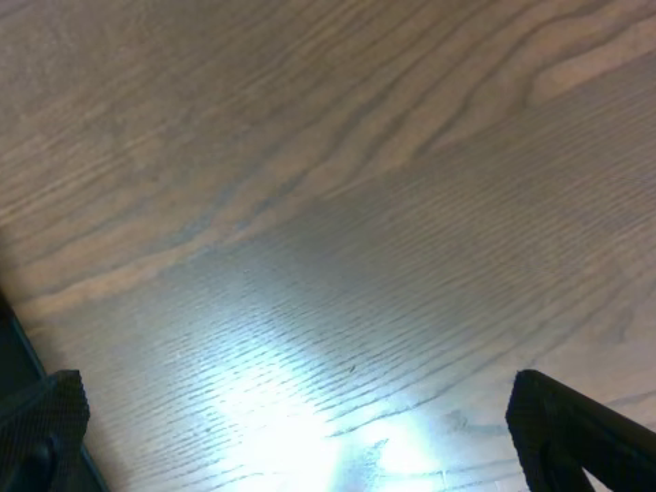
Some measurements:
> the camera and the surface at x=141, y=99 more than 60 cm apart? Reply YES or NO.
NO
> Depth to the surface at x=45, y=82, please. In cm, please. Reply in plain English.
It's 27.2 cm away.
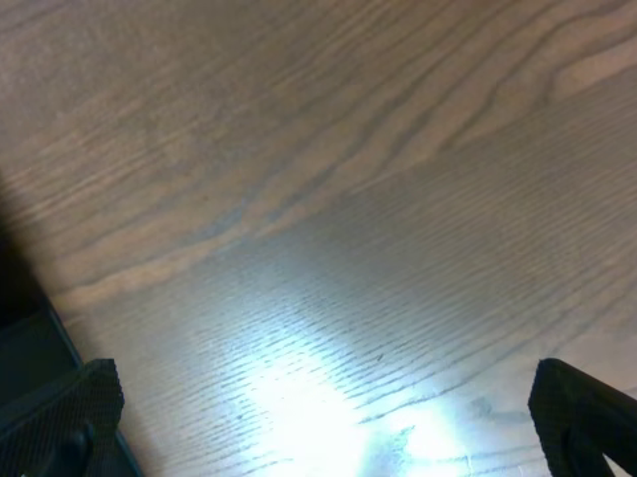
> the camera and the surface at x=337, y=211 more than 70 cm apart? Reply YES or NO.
NO
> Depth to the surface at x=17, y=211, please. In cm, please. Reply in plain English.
It's 30.7 cm away.
